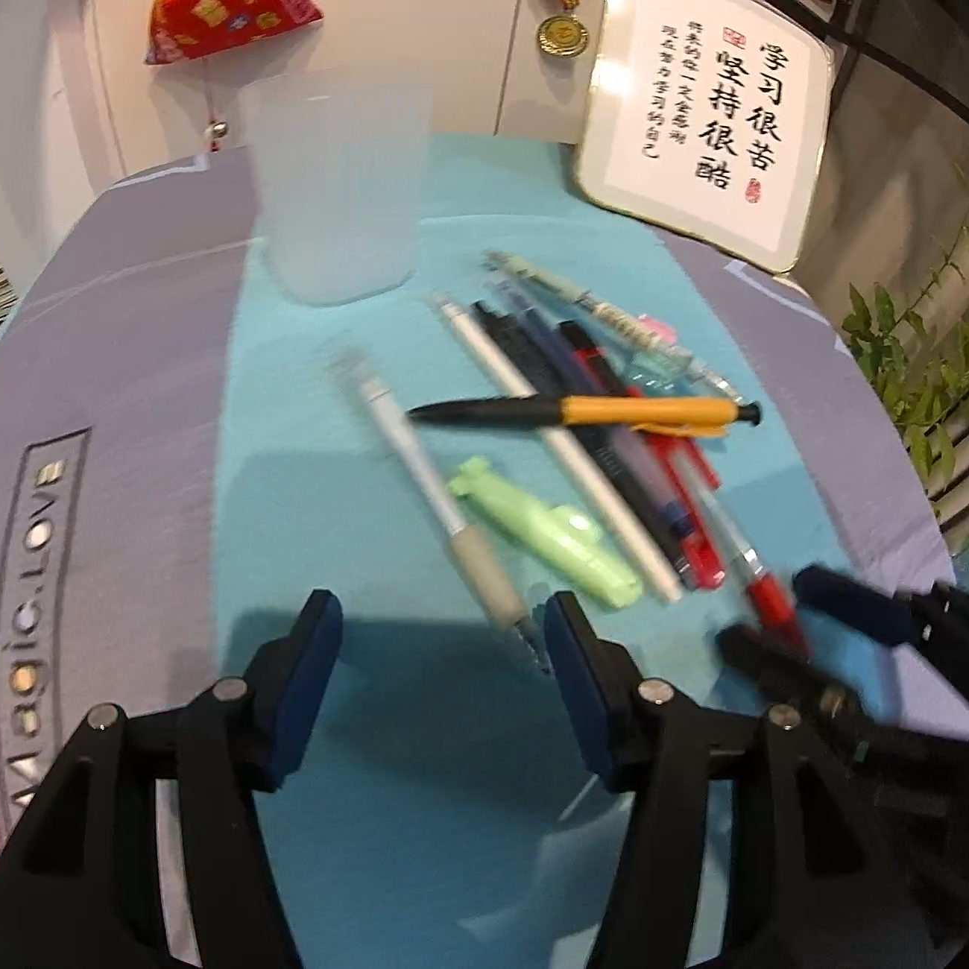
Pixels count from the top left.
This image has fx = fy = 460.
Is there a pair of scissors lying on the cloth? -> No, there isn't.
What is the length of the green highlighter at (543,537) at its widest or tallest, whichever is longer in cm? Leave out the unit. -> 7.0
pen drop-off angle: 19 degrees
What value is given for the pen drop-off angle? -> The pen drop-off angle is given as 19 degrees.
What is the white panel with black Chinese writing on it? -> A small sign
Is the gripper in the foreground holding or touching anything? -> The gripper's jaws are open and it doesn't appear to be holding anything.
